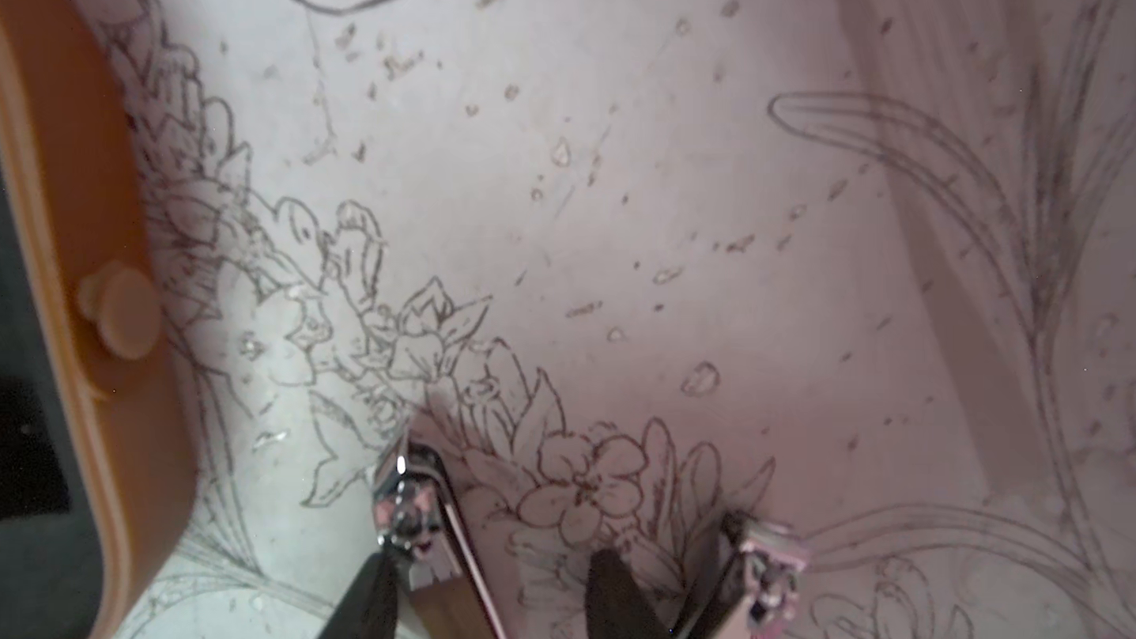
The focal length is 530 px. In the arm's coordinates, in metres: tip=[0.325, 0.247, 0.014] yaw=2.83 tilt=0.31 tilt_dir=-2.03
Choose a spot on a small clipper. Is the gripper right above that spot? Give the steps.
Small clipper: at (421, 532)
Where the gripper would land: (495, 586)
Error right in the picture ~ -0.012 m
Error up in the picture ~ 0.014 m
Picture right, in the arm's axes = (cos(yaw), sin(yaw)) = (cos(2.83), sin(2.83)) = (-0.952, 0.307)
Picture up, in the arm's axes = (-sin(yaw), cos(yaw)) = (-0.307, -0.952)
Move = error right * picture right + error up * picture up = -0.012 * (-0.952, 0.307) + 0.014 * (-0.307, -0.952) = (0.007, -0.017) m
New position = tip + move = (0.325, 0.247) + (0.007, -0.017) = (0.332, 0.230) m
Length of the move = sqrt(0.007**2 + (-0.017)**2) = 0.018 m
Lined up (within 0.02 m)? 0.018 < 0.02, so yes
